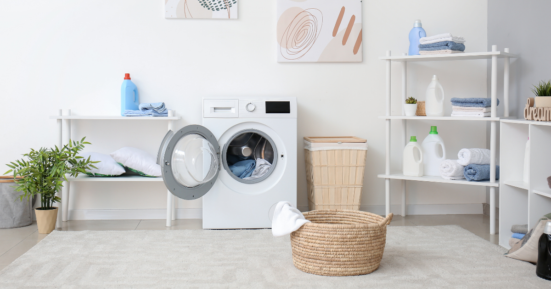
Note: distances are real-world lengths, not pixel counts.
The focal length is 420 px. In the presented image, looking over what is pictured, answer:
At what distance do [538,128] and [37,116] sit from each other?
301 cm

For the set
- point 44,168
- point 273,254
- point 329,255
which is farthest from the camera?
point 44,168

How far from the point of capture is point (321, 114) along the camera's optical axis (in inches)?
119

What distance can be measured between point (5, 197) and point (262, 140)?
1.65 m

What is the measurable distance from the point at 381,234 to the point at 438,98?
135 centimetres

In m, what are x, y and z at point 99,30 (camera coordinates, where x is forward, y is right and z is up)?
(2.86, -1.20, 0.78)

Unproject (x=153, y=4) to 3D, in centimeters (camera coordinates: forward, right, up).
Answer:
(288, -84, 96)

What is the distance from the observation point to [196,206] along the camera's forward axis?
2.97 metres

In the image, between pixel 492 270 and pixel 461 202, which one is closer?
pixel 492 270

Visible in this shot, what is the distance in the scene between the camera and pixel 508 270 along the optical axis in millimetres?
1837

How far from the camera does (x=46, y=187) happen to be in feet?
8.23

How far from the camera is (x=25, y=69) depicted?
283cm

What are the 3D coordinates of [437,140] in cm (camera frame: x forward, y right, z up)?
(279, 108, 3)

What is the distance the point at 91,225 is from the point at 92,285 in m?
1.12

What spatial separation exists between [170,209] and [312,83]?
1314mm

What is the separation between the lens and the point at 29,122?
9.36 ft

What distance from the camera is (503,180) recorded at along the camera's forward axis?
226 centimetres

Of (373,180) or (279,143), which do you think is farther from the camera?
(373,180)

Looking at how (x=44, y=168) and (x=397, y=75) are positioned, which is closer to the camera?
(x=44, y=168)

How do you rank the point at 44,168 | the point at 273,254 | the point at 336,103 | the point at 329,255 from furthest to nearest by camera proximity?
the point at 336,103 → the point at 44,168 → the point at 273,254 → the point at 329,255

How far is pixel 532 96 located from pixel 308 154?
1416 millimetres

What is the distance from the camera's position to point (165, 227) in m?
2.70

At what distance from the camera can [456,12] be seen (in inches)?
120
